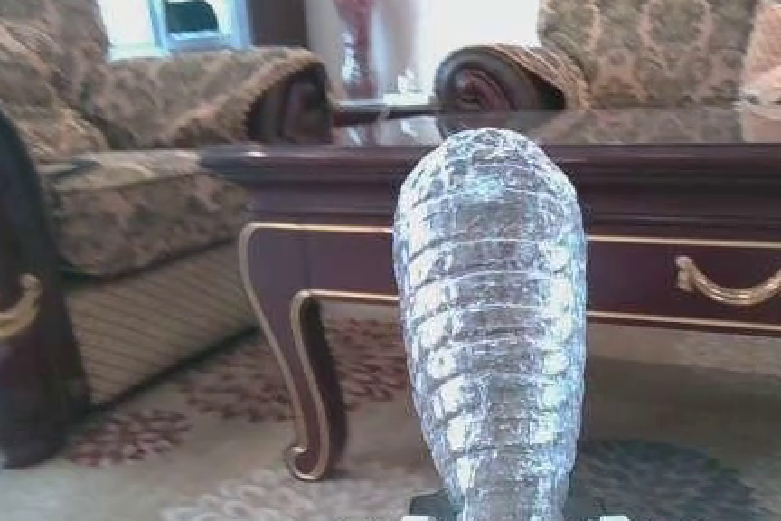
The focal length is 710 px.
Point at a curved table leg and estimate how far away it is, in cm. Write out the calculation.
Location: (286, 308)
Opposite edges: (265, 223), (325, 475)
Size in the image = √((325 - 265)² + (475 - 223)²) = 259 px
Actual size ≈ 39.7 cm
Distance = focal length × actual size / size in the image = 710 × 39.7 / 259 = 108.8 cm
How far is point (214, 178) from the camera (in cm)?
143.6
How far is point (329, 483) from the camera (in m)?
1.12
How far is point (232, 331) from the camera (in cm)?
165.9
